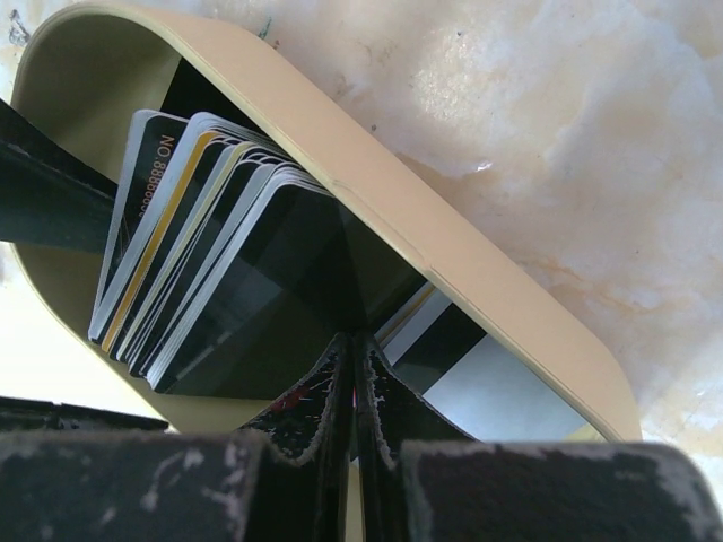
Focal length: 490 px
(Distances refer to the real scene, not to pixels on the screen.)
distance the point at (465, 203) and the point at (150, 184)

Roughly 8.1 cm.

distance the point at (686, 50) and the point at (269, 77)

Roughly 9.1 cm.

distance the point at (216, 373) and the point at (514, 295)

Roughly 9.2 cm.

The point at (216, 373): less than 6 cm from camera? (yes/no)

No.

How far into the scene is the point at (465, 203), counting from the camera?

Roughly 13.3 cm.

